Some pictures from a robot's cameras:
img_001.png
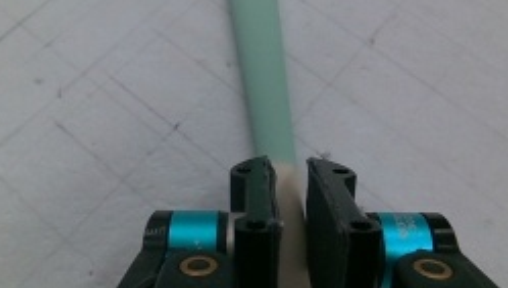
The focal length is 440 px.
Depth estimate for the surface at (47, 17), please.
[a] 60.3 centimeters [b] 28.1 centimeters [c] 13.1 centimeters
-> c
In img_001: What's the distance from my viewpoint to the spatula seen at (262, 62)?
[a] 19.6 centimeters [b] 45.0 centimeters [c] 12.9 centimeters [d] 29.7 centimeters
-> c
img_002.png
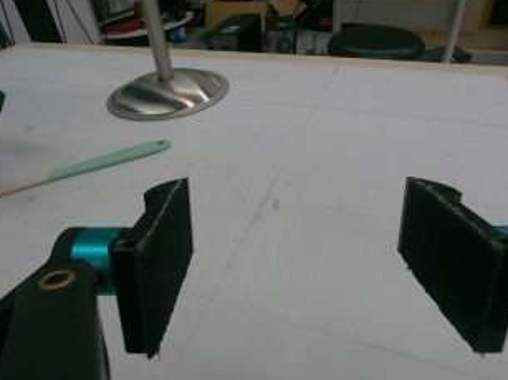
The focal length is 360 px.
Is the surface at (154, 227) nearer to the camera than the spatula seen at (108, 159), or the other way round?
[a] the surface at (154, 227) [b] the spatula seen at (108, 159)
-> a
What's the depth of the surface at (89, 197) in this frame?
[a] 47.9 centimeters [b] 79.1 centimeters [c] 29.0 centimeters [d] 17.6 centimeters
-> c
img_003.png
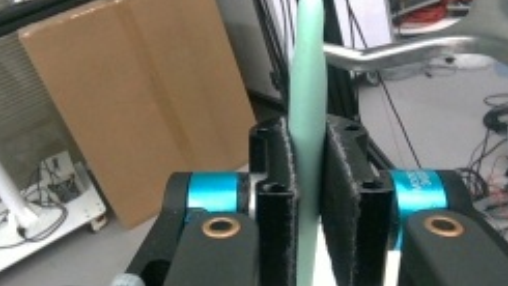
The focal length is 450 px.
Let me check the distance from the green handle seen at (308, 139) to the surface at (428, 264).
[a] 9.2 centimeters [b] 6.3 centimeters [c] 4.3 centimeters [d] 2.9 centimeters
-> c
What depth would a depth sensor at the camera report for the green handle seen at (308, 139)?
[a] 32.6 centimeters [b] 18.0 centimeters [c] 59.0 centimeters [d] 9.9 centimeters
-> d
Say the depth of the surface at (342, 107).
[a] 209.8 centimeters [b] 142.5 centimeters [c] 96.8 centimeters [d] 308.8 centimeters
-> b
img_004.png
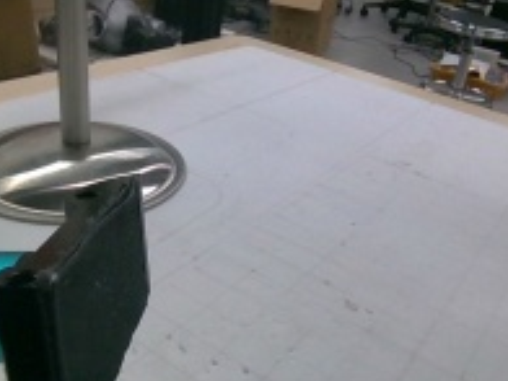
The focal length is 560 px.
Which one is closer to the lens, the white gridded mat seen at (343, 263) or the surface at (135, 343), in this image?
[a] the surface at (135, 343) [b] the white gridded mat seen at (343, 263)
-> a
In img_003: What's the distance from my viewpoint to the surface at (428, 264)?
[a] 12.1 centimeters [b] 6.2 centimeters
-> b
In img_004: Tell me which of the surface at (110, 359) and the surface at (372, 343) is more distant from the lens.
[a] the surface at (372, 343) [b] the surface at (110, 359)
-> a
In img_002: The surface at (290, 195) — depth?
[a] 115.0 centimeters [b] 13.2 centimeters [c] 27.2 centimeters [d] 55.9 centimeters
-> c
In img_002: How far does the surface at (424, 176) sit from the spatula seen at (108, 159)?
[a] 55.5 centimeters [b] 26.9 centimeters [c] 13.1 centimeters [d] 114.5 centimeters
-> b
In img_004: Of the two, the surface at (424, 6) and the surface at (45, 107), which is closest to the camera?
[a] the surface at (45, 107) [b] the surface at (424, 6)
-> a
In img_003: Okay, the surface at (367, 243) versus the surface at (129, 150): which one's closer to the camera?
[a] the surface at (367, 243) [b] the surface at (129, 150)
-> a
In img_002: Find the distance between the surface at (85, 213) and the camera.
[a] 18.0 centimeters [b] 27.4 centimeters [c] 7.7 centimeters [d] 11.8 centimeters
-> b
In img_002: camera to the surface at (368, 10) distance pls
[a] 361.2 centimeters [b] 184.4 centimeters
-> b
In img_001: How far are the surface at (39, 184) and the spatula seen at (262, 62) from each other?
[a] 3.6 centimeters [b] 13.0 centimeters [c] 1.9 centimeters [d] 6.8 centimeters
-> d
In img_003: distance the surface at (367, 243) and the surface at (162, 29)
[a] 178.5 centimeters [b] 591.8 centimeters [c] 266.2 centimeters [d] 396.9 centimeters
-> a
